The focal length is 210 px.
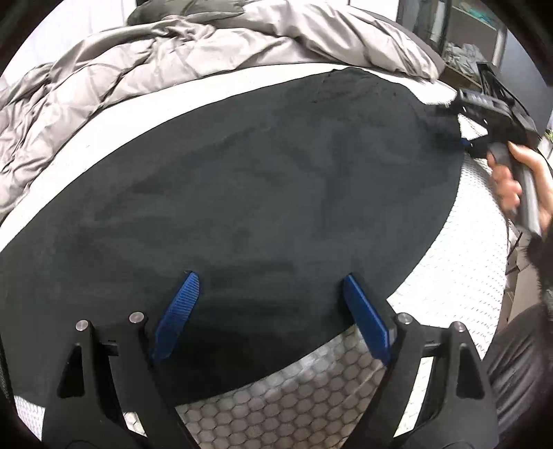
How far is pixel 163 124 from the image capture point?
21.7 cm

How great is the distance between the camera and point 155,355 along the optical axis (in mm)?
54

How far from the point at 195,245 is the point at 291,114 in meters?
0.184

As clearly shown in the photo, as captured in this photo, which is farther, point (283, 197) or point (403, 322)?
point (283, 197)

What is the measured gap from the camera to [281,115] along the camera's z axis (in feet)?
0.748

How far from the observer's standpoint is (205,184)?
6.82 inches

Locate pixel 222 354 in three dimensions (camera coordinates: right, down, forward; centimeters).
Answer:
(-2.7, 7.4, 9.9)

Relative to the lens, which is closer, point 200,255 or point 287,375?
point 287,375

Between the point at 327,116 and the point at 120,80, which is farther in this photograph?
the point at 120,80

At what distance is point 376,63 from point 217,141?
1.830 ft

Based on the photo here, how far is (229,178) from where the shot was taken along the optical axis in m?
0.177

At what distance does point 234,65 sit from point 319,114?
32.6 cm

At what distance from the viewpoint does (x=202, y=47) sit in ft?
1.203

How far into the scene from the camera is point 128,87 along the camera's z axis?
1.151 ft

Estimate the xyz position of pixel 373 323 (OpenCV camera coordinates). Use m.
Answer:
(0.042, 0.042, 0.072)

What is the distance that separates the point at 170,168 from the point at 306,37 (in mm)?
501

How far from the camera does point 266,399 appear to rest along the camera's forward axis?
0.310ft

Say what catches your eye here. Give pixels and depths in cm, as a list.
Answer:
- crumpled grey duvet (155,59): 36.0 cm
- white patterned mattress (310,398): 9.5 cm
